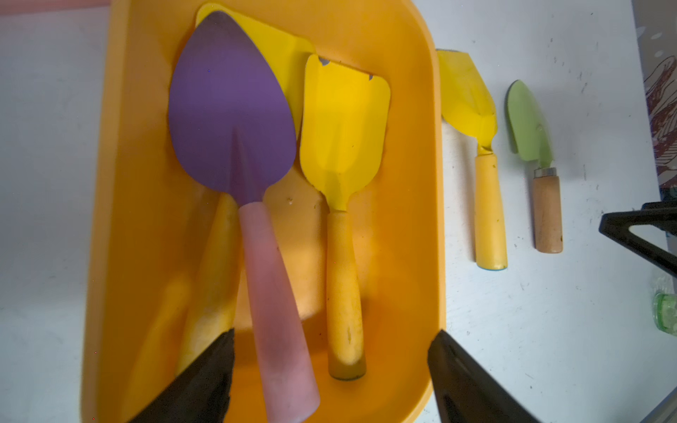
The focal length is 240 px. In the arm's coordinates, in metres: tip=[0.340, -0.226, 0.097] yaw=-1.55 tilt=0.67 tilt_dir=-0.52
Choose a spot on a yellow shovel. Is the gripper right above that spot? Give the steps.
Yellow shovel: pixel (344, 128)
Spot straight below the gripper: (291, 292)
Offset right in the image ≈ 0.033 m
Offset up in the image ≈ 0.111 m
Image right, in the arm's axes = (cos(yaw), sin(yaw)) = (cos(-1.55), sin(-1.55)) = (0.021, -1.000)
Image up, in the arm's axes = (-sin(yaw), cos(yaw)) = (1.000, 0.021)
Move = offset right × image right + offset up × image up = 0.033 × (0.021, -1.000) + 0.111 × (1.000, 0.021) = (0.112, -0.031) m
New position = tip + move = (0.340, -0.226) + (0.112, -0.031) = (0.452, -0.257) m
Length of the move = √(0.112² + (-0.031)²) = 0.116 m
Lined up (within 0.02 m)? 0.116 ≥ 0.02, so no
